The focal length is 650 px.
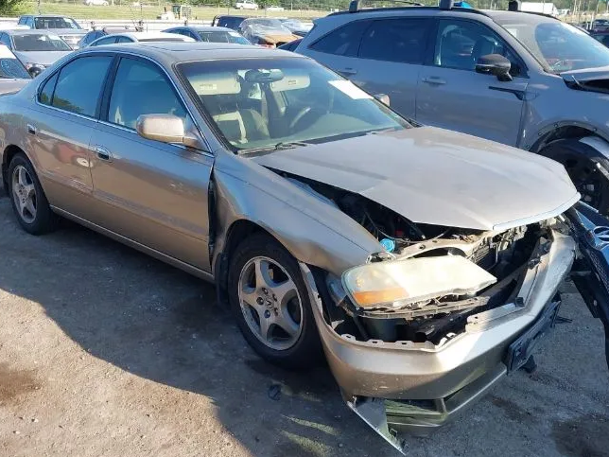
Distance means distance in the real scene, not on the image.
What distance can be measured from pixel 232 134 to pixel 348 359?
163cm

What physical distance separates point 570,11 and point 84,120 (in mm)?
65355

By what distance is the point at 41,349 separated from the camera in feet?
12.3

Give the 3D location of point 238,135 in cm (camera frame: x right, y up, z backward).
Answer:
(-39, 54, -378)

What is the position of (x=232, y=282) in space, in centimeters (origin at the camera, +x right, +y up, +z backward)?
(-40, -30, -359)

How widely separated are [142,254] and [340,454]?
112 inches

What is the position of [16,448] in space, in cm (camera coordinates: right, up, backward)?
(-132, -101, -289)

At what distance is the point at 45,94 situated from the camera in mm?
5209

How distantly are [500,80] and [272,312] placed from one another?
12.6ft

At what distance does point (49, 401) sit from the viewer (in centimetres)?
325

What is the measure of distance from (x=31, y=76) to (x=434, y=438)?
8.02m

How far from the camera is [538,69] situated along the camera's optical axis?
6.00 m

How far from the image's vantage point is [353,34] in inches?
296

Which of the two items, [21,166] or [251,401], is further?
[21,166]

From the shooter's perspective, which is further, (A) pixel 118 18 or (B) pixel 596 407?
(A) pixel 118 18

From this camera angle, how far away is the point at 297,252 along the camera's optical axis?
307 cm

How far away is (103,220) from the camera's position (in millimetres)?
4655

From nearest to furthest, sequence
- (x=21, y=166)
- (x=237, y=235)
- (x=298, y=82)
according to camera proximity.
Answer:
(x=237, y=235) → (x=298, y=82) → (x=21, y=166)

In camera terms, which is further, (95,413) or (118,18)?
(118,18)

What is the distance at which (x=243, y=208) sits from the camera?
3396mm

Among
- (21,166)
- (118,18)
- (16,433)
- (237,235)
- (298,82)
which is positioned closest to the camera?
(16,433)

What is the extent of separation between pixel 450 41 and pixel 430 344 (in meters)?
4.79

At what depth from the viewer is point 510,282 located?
3.22 metres
